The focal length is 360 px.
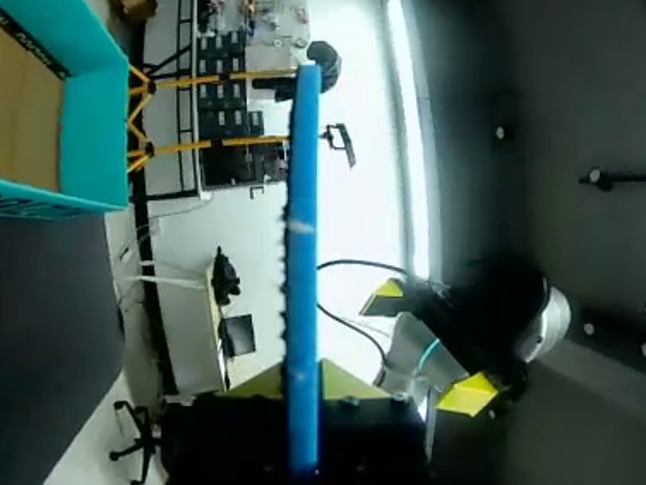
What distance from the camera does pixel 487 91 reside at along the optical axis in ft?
9.965

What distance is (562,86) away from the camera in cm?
212.0

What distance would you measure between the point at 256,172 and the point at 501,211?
232.0cm

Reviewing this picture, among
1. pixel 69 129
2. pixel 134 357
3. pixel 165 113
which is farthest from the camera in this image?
pixel 165 113

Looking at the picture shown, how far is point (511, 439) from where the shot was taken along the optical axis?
2978mm

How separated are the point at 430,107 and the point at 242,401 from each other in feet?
10.841

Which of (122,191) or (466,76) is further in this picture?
(466,76)

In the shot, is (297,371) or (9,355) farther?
(9,355)

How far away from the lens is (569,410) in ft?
7.370

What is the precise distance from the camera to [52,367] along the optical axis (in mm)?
451

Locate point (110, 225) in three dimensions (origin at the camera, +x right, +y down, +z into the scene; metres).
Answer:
(-1.603, -0.122, 2.393)

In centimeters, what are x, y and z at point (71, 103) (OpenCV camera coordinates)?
(-47.1, -26.1, 52.1)

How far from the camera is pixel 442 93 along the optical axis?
2987mm

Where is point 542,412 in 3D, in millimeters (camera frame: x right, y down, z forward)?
(2023, 1550, 2586)

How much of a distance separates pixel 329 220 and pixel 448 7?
242.9cm

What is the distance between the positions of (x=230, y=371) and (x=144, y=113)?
2.395 metres

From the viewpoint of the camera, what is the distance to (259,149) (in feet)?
8.692

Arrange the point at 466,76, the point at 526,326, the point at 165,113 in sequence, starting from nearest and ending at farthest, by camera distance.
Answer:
the point at 526,326
the point at 165,113
the point at 466,76

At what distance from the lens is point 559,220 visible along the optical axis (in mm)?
2467

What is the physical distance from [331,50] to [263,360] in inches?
102.84

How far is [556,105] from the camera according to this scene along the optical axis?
7.365ft

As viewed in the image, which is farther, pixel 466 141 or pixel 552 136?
pixel 466 141

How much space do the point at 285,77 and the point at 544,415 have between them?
3.607 metres
